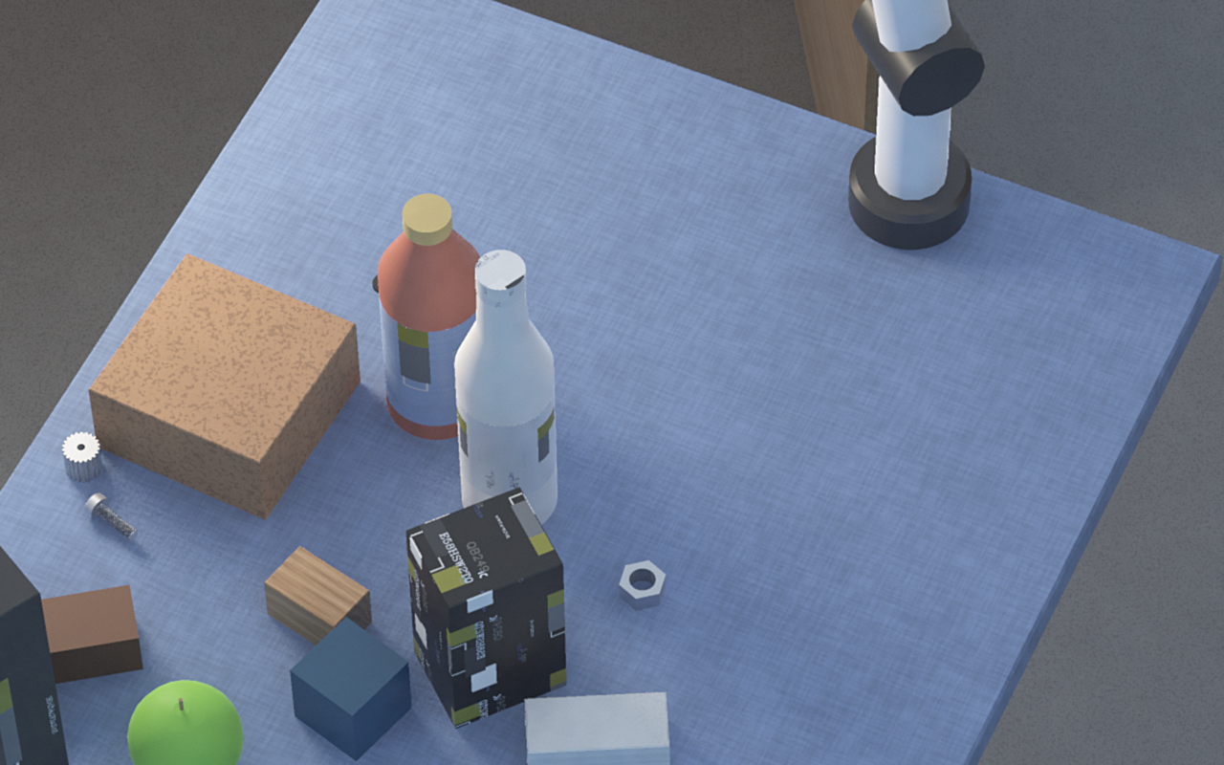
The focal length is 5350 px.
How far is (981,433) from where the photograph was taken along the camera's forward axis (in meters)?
3.375

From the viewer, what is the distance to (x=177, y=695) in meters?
3.187

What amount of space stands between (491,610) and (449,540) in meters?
0.048

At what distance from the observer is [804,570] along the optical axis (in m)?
3.313

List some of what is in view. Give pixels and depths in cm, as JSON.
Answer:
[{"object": "box", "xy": [487, 607], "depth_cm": 315.8}, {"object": "block", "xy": [92, 634], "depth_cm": 324.8}]

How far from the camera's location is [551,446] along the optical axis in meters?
3.285

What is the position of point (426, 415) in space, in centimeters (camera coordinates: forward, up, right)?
(335.5, -2.1, -11.6)

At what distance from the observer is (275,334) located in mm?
3348

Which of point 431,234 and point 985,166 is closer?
point 431,234

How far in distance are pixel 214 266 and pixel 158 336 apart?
0.210ft

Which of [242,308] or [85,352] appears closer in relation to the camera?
[242,308]

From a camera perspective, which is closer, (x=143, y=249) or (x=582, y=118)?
(x=582, y=118)

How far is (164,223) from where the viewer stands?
454.4cm

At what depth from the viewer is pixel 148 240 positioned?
4534 mm

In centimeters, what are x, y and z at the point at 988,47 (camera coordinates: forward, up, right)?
(465.3, 29.1, 32.7)

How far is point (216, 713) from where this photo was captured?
3.184 metres

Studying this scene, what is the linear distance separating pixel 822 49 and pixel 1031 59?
0.741 feet

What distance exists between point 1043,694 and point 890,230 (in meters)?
0.894
